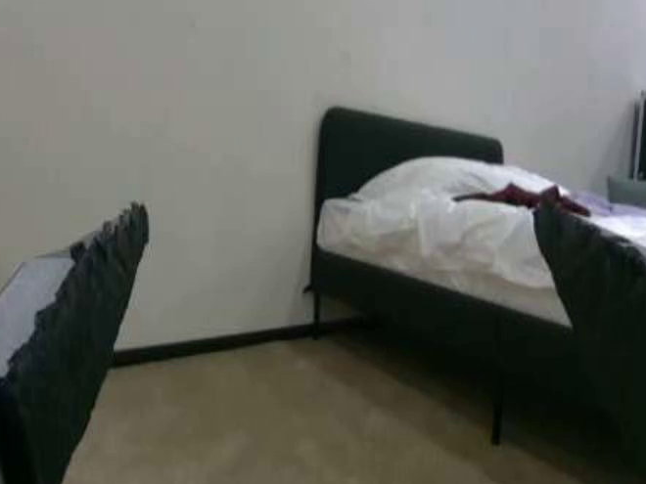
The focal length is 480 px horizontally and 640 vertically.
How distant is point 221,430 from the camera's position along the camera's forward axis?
137.5 centimetres

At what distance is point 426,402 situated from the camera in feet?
5.43

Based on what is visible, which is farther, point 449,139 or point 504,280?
point 449,139

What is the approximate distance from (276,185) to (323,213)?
0.23 meters

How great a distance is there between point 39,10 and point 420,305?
4.710 feet

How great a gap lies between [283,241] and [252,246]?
0.497 ft

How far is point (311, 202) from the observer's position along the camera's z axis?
2117 millimetres

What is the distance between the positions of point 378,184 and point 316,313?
509mm

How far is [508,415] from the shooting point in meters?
1.60

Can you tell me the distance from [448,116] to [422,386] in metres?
1.33

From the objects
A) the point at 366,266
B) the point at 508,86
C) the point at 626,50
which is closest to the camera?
the point at 366,266

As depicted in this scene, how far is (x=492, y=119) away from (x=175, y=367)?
2.16 m

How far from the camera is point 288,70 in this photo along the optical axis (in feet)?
6.59

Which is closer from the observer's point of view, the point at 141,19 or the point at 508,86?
the point at 141,19

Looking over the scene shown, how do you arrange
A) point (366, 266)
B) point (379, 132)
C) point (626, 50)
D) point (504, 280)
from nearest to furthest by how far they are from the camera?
point (504, 280), point (366, 266), point (379, 132), point (626, 50)

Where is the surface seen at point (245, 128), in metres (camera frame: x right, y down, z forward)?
(-0.314, -0.345, 1.903)

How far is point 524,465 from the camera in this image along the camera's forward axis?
1339 millimetres

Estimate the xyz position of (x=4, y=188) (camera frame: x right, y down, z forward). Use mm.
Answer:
(-990, -126, 1433)

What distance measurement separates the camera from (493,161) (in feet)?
9.54

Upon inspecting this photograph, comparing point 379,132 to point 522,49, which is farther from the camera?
point 522,49

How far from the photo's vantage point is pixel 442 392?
5.674 ft

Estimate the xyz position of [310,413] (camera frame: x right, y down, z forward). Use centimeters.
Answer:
(-3.9, 40.5, 151.8)

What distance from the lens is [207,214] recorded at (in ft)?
6.01
